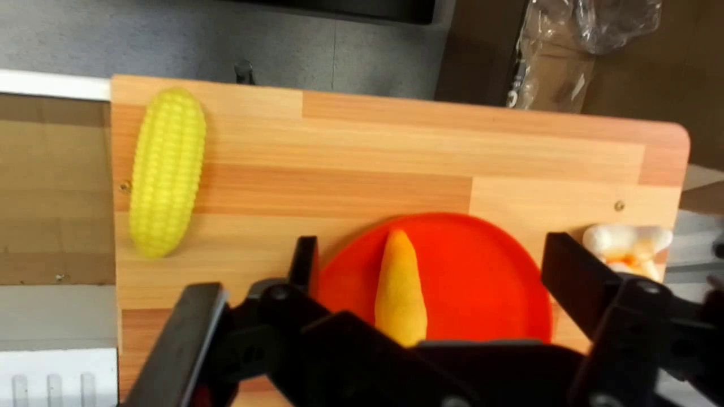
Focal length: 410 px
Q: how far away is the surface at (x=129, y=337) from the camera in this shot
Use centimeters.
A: 25.5 centimetres
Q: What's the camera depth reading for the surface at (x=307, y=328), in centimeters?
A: 9.3 centimetres
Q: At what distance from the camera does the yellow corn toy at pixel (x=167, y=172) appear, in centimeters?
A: 21.8 centimetres
